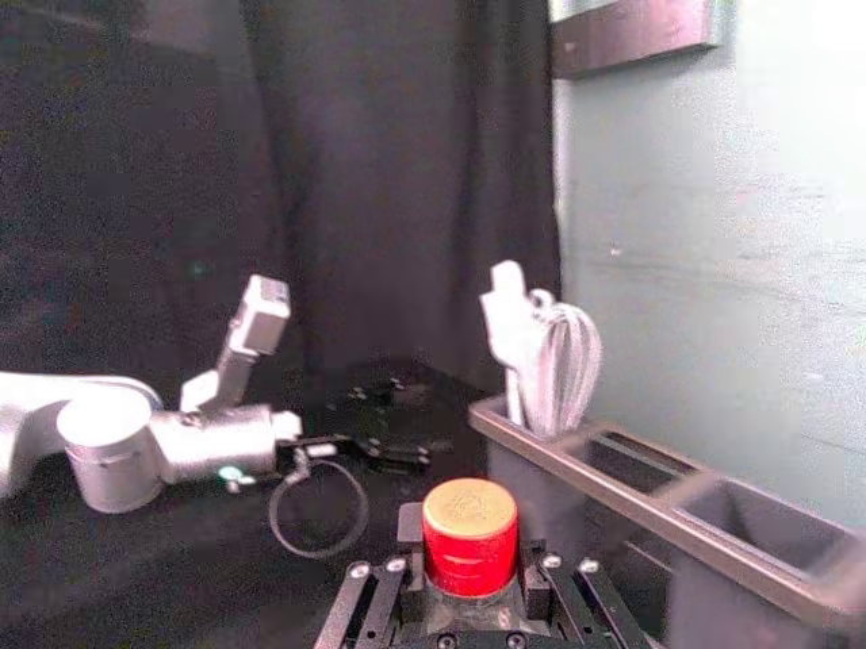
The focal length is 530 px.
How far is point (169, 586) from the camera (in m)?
0.449
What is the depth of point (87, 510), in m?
0.560
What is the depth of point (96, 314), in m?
0.750
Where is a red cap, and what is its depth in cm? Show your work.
Location: (470, 527)
Opposite edges: (470, 479), (470, 595)
Apparent size = 595 - 479 = 116 px
Actual size ≈ 2.9 cm
Distance = focal length × actual size / apparent size = 530 × 2.9 / 116 = 13.2 cm
